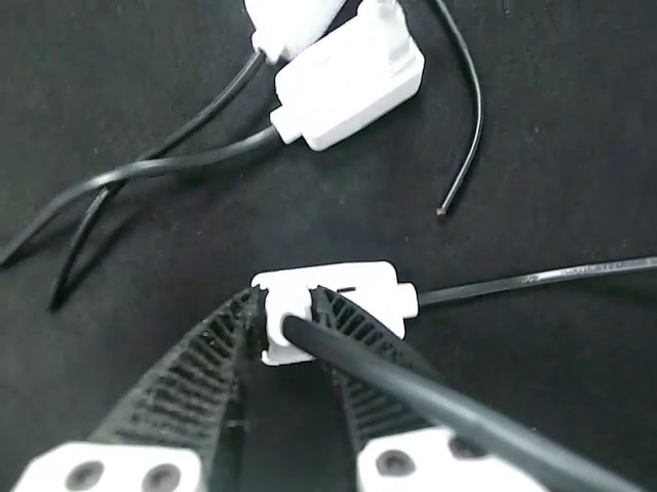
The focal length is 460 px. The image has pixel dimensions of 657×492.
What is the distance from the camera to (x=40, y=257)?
0.615ft

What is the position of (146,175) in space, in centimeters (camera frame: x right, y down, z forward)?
(-6.5, -2.3, 17.3)

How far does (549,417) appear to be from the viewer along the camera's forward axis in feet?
0.526

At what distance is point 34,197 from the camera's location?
0.628 ft

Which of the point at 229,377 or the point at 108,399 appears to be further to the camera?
the point at 108,399

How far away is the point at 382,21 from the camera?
0.478 ft

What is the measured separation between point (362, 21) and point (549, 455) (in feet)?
0.452

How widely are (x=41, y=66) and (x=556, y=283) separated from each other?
0.738 ft

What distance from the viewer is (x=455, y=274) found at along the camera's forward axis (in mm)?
170

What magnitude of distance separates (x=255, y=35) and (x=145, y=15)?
5.7 cm

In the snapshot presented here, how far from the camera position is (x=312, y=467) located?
166mm

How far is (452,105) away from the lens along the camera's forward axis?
0.179 meters

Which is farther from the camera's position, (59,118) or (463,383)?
(59,118)

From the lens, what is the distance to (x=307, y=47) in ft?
0.591

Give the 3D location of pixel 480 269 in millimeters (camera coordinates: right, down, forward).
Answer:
(57, 11, 170)

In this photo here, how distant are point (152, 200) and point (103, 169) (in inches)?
0.99

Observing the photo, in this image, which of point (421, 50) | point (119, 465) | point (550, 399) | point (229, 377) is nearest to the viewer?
point (119, 465)
